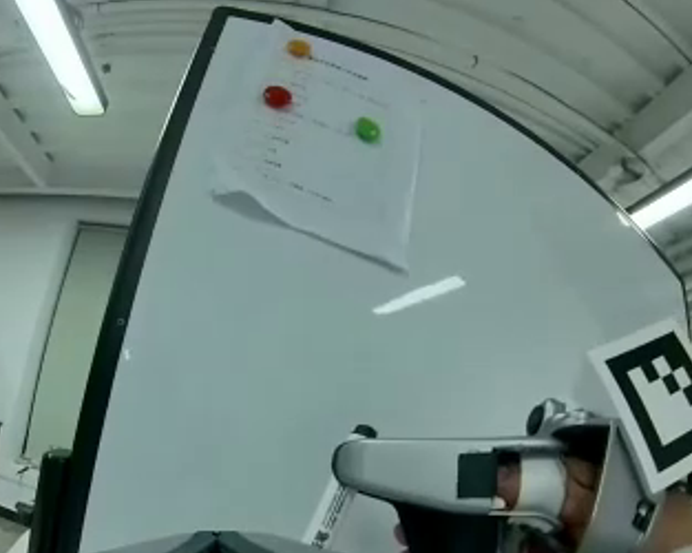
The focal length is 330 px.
I'd like to know which is nearer the camera: the spot at (x=23, y=472) or the spot at (x=45, y=151).
Answer:
The closer one is the spot at (x=23, y=472).
I'd like to know which is nearer the camera: the spot at (x=361, y=105) or the spot at (x=5, y=310).
Answer:
The closer one is the spot at (x=361, y=105).
I'd like to know which is nearer the camera: the spot at (x=235, y=357) or the spot at (x=25, y=268).
Answer:
The closer one is the spot at (x=235, y=357).
How far apart are the spot at (x=23, y=472) and the spot at (x=173, y=439) in real space, point to point?
Answer:
The distance is about 2.74 meters.
Give the depth of the spot at (x=173, y=439) relative to the camera.
Answer:
Estimated at 0.21 meters.
Kindly provide the distance between the spot at (x=5, y=310) and the spot at (x=361, y=105).
Answer:
About 2.99 meters apart.
